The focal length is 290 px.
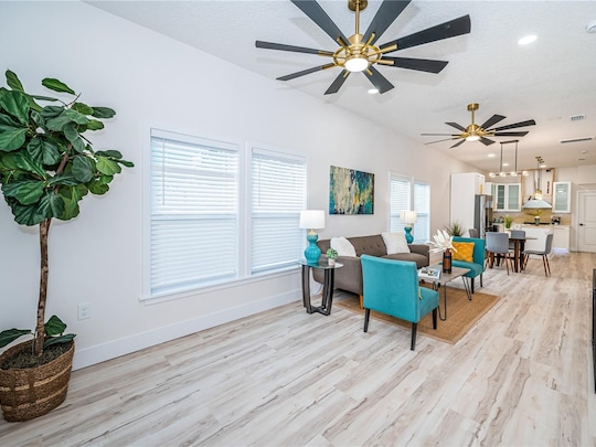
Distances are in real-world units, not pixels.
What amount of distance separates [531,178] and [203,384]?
12.6m

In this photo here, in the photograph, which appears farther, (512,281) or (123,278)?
(512,281)

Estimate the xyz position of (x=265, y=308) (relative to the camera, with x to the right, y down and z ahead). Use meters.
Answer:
(-0.42, 1.13, 3.88)

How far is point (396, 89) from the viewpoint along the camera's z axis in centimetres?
404

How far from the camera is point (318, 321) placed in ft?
11.5

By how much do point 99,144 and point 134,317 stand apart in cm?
163

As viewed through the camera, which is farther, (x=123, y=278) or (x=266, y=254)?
(x=266, y=254)

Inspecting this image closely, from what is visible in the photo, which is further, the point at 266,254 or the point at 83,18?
the point at 266,254

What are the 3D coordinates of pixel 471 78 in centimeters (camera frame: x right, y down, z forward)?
(224, -185, 357)

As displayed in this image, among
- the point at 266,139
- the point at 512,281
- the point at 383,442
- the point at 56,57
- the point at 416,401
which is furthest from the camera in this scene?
the point at 512,281

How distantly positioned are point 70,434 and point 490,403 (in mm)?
2776

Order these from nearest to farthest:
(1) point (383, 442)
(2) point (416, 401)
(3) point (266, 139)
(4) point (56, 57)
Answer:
(1) point (383, 442)
(2) point (416, 401)
(4) point (56, 57)
(3) point (266, 139)

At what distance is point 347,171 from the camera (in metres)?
4.99

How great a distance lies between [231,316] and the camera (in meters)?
3.54

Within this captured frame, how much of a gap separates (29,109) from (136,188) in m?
1.03

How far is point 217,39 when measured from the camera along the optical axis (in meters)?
3.03

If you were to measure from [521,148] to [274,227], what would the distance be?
6.99 m

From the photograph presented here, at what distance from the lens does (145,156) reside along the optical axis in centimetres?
288

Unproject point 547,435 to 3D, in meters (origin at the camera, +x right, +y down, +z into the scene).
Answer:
(1.54, 1.30, 1.68)

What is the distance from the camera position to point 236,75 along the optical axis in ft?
11.7

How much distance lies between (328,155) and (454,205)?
17.8 ft

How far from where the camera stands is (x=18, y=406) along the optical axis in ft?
6.39

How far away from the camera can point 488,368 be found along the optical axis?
244 cm
